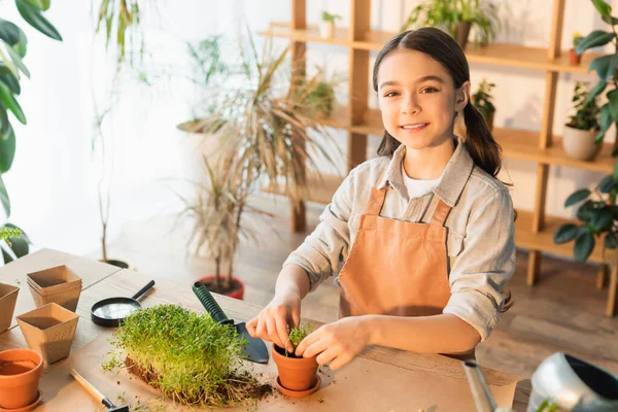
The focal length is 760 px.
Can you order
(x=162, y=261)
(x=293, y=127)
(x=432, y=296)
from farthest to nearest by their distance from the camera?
(x=162, y=261) > (x=293, y=127) > (x=432, y=296)

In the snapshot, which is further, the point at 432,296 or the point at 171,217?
the point at 171,217

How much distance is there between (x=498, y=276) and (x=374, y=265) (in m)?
0.30

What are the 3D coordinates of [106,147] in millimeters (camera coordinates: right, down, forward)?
(-1029, -296, 3869)

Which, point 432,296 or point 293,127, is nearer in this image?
point 432,296

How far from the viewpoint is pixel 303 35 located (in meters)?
3.76

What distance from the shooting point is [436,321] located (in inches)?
60.9

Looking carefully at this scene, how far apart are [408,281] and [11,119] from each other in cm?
230

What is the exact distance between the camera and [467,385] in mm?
1483

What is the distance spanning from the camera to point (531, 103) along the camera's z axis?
3756 millimetres

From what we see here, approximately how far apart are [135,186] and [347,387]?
2907 mm

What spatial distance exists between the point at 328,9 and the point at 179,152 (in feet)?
3.71

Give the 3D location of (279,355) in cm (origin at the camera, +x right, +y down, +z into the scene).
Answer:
(-6, 28, 144)

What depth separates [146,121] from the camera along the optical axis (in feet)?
12.7

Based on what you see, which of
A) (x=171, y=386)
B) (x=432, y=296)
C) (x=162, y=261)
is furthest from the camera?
(x=162, y=261)

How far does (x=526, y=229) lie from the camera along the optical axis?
12.0 feet

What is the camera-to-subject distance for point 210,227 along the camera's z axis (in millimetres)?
3123

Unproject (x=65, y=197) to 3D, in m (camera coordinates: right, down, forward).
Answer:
(-1.18, -0.04, 3.69)

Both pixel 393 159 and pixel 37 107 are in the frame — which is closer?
pixel 393 159

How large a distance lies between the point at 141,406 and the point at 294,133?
74.8 inches

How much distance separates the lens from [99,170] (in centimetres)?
389

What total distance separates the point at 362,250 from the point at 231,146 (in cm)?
144

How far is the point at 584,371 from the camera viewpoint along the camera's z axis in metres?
1.09
